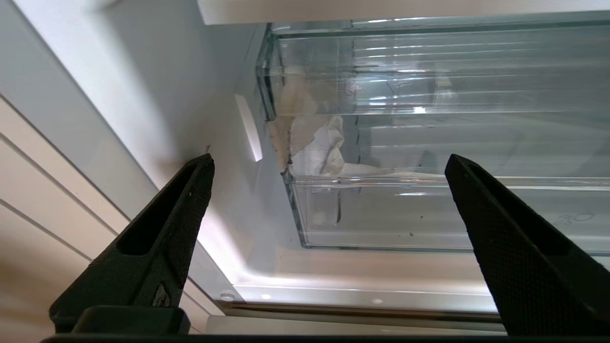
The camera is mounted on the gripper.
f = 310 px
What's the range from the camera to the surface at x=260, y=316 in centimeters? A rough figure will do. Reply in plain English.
Depth: 22 cm.
